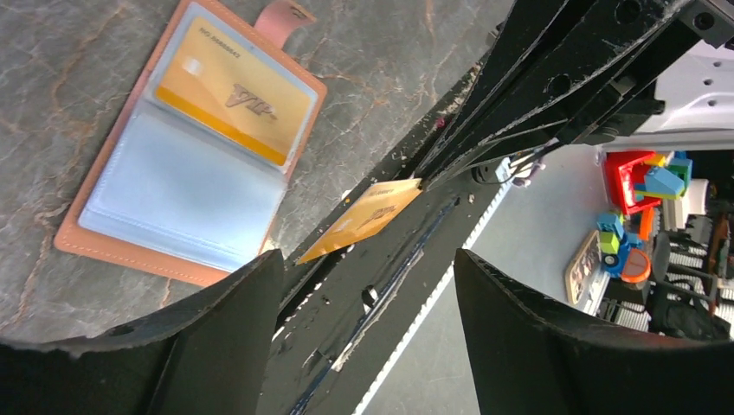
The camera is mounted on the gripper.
From the end effector fingertips to the tan credit card at (220,86) it is 145 mm.
